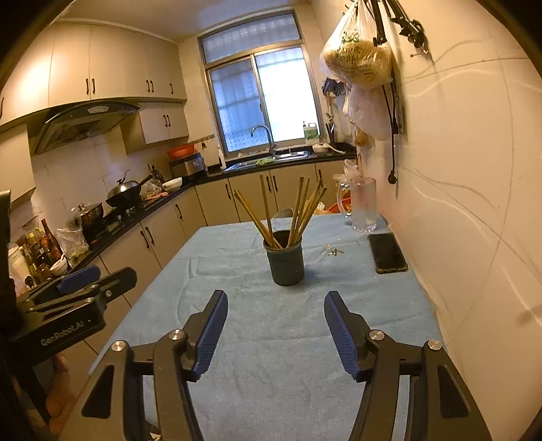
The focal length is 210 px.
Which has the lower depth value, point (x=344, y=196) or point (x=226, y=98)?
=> Point (x=344, y=196).
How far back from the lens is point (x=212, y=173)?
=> About 182.6 centimetres.
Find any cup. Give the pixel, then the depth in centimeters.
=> (x=285, y=263), 42.2 centimetres
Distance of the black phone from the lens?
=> About 46.0 centimetres.
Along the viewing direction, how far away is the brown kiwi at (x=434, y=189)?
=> Not in the image.
